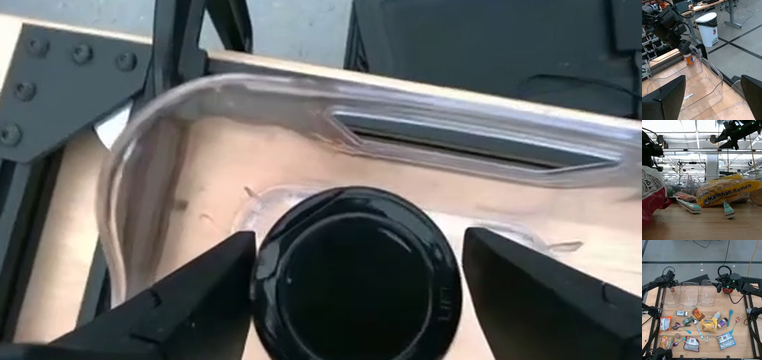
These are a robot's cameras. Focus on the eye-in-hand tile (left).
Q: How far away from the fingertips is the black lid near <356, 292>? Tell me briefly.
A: The Euclidean distance from the gripper fingertips to the black lid near <356, 292> is 2.1 centimetres.
